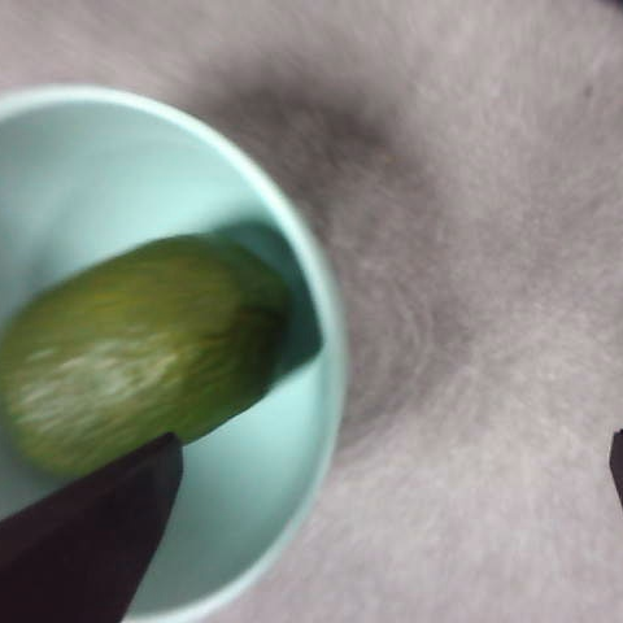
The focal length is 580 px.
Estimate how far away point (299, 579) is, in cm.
18.6
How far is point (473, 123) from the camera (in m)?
0.163
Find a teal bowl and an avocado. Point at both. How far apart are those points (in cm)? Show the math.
Teal bowl: at (90, 171), depth ~ 15.3 cm
Avocado: at (156, 343), depth ~ 12.9 cm
Gap across the image ~ 5.1 cm
Depth gap = 15.3 - 12.9 = 2.4 cm
Total distance = sqrt(gap across the image**2 + depth gap**2) = sqrt(5.1**2 + 2.4**2) = 5.6 cm
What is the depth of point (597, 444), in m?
0.165
